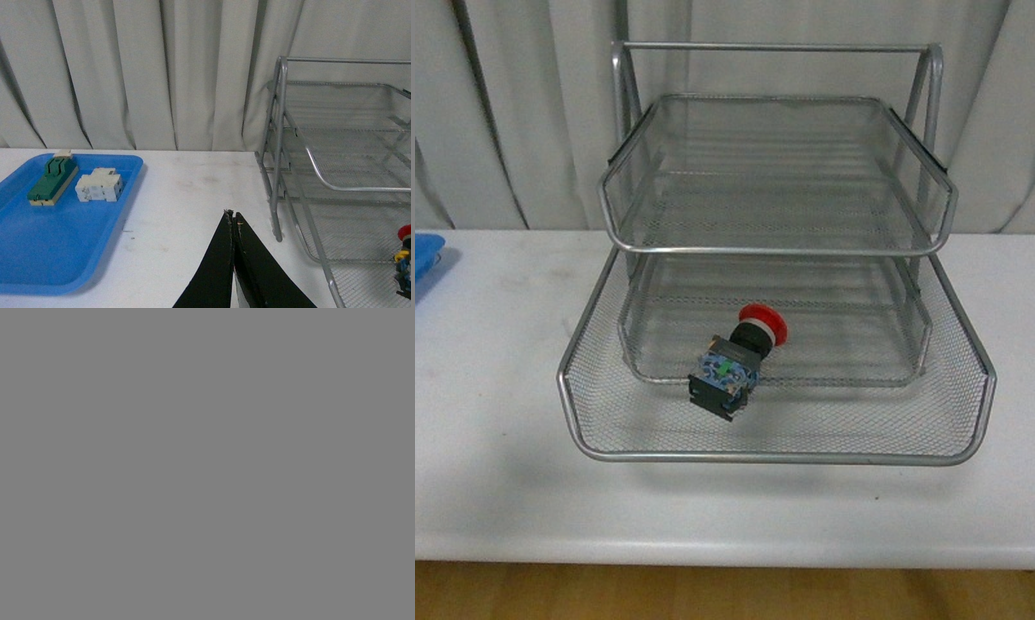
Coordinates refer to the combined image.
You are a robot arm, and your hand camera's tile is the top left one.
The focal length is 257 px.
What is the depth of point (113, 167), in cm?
61.2
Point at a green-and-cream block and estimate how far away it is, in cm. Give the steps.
Location: (53, 180)
Opposite edges: (35, 204), (71, 155)
Size in the image = sqrt((71 - 35)^2 + (204 - 155)^2) = 61 px
Physical size ≈ 12.8 cm
Depth = focal length * physical size / size in the image = 257 * 12.8 / 61 = 53.9 cm
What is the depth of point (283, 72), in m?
0.414
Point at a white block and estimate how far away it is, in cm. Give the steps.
Location: (98, 185)
Opposite edges: (76, 185), (122, 185)
Size in the image = 122 - 76 = 46 px
Physical size ≈ 8.7 cm
Depth = focal length * physical size / size in the image = 257 * 8.7 / 46 = 48.6 cm
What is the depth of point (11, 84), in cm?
59.2
